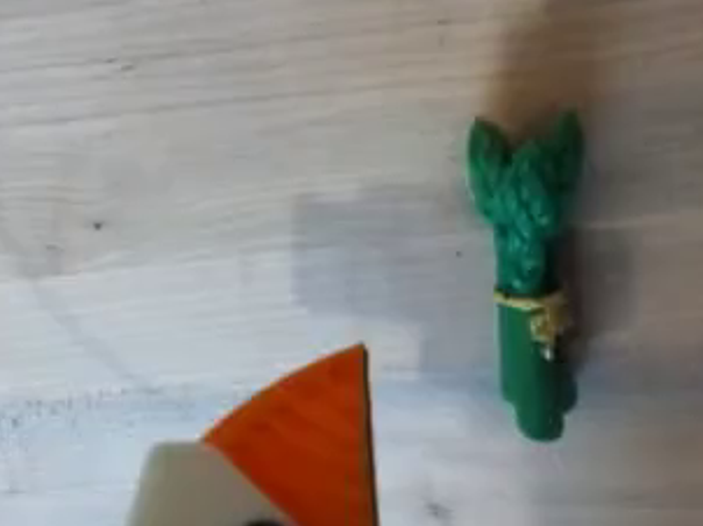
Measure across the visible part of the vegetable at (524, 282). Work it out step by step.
Physical span ≈ 9.6 cm
Opposite edges: (524, 136), (524, 436)
Span in the image = 436 − 136 = 300 px
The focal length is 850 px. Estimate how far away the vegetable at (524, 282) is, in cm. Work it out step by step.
Depth = focal length × physical span / span in the image = 850 × 9.6 / 300 = 27.2 cm
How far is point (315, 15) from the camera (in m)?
0.256
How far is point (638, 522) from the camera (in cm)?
31.5
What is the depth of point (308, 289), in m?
0.292
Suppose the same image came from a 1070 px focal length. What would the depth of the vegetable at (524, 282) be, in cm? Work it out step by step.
Depth = focal length × physical span / span in the image = 1070 × 9.6 / 300 = 34.2 cm
